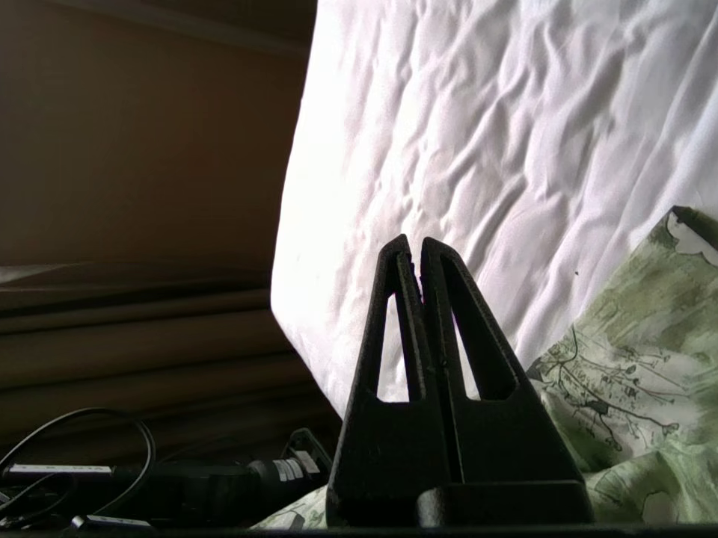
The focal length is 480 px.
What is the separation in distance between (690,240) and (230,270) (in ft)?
4.642

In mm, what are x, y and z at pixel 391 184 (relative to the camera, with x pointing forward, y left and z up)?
(557, -38, 98)

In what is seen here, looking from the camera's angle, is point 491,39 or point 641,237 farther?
point 491,39

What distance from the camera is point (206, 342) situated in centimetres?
144.2

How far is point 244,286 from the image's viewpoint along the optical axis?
5.086 feet

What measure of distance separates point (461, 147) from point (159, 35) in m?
1.180

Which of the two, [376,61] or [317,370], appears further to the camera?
[317,370]

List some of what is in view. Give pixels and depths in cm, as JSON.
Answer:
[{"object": "shirt", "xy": [694, 373], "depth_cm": 28.4}]

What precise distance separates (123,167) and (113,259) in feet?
0.881

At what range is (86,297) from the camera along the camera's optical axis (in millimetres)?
1303

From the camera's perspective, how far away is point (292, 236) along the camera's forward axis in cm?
77.1

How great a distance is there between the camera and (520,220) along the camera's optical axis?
41.0 centimetres

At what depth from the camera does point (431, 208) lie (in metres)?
0.503

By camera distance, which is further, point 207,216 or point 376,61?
point 207,216

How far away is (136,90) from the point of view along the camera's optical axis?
1.334 metres

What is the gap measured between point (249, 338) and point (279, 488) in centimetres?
85.9

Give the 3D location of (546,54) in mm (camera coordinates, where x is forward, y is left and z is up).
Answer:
(379, -152, 174)

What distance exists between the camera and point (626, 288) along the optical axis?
1.021 ft
